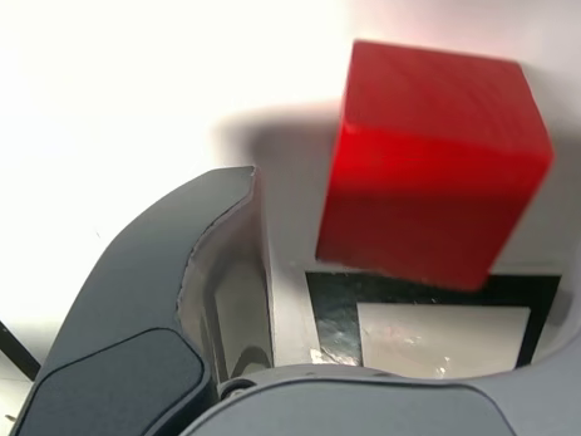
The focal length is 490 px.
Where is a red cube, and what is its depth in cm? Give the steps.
Pixel: (432, 165)
Edges: (334, 147), (540, 186)
Apparent size = √((540 − 334)² + (186 − 147)²) = 210 px
Actual size ≈ 4.0 cm
Distance from the camera = focal length × actual size ÷ apparent size = 490 × 4.0 ÷ 210 = 9.3 cm
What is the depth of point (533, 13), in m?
0.109
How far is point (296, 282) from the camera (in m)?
0.190
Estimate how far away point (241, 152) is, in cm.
15.2
